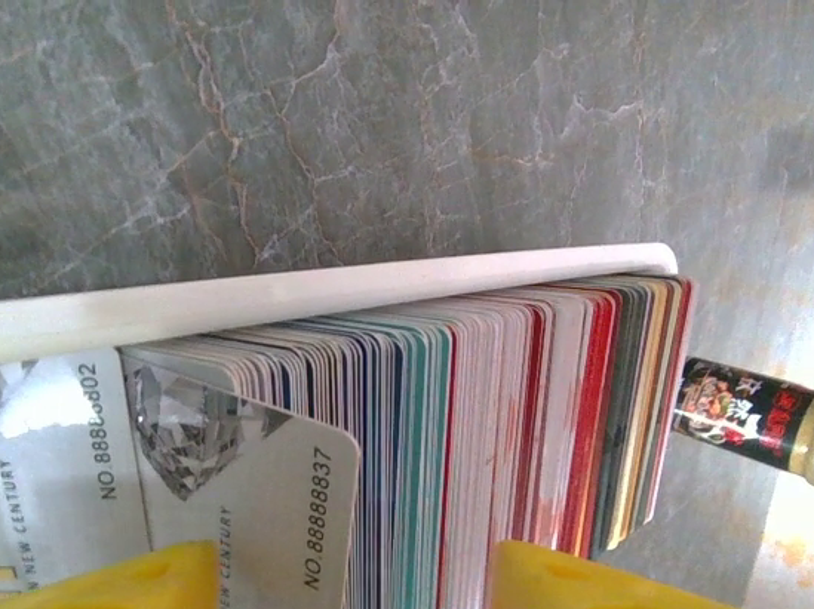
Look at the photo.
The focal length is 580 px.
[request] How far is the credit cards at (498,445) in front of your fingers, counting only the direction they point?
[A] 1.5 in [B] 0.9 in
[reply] A
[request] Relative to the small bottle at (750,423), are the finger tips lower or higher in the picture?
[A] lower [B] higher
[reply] A
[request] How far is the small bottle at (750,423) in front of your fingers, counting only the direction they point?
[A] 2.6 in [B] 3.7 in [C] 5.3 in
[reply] C
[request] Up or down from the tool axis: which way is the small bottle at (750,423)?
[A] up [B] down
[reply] B
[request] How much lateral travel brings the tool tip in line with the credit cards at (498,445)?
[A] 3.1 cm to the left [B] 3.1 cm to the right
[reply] B
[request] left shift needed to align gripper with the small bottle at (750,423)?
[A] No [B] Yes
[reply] A
